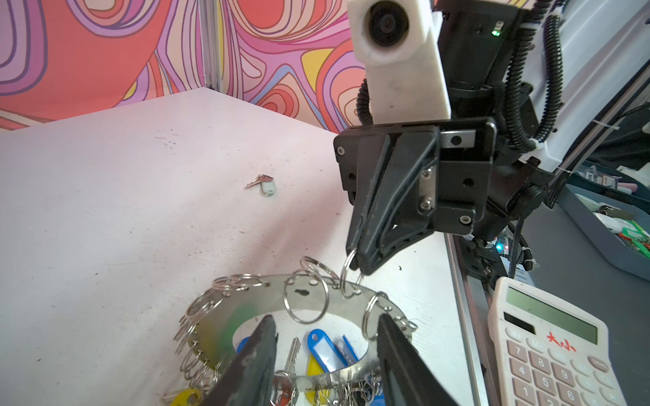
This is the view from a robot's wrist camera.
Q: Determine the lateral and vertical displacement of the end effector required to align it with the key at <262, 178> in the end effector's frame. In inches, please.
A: Left by 4.4 in; down by 2.5 in.
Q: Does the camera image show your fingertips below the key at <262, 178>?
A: Yes.
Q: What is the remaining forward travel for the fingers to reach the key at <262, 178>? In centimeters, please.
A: ~31.5 cm.
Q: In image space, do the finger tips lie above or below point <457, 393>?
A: Above.
